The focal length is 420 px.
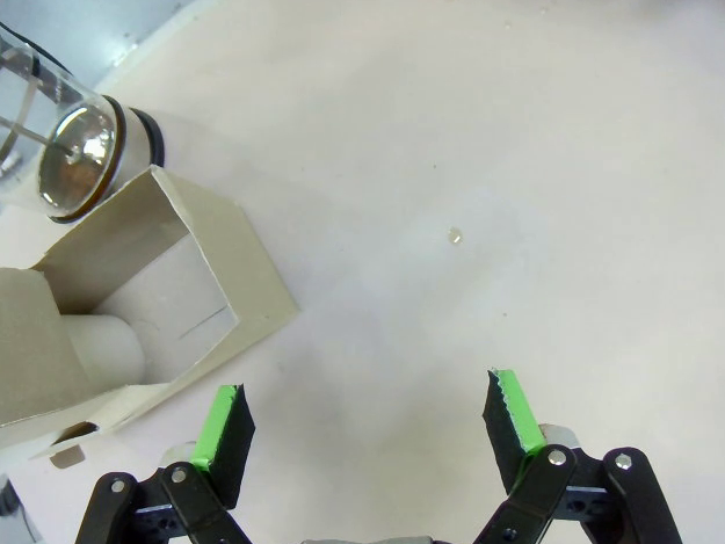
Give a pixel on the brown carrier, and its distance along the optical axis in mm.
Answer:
[166,295], 257 mm

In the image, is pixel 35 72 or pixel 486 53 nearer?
pixel 35 72

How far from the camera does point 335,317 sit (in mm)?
241

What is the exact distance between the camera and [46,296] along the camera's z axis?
0.168m

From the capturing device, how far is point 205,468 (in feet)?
0.323

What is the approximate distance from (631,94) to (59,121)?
34.7 centimetres

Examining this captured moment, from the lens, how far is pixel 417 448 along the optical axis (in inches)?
8.99

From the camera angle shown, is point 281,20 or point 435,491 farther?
point 281,20

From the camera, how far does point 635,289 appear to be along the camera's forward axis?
0.218m

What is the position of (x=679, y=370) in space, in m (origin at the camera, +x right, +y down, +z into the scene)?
(0.202, 0.062, 0.209)

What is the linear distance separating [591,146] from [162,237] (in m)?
0.271

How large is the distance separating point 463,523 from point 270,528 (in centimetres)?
12.3

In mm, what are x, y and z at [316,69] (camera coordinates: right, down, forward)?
(-31, -135, 257)

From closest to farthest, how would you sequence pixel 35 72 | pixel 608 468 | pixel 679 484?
pixel 608 468
pixel 35 72
pixel 679 484

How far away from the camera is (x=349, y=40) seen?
256 millimetres

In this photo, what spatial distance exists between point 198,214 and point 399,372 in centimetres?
13.8

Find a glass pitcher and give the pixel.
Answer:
(78,156)

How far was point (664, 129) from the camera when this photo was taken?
8.75 inches

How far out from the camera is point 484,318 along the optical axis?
23.0 centimetres
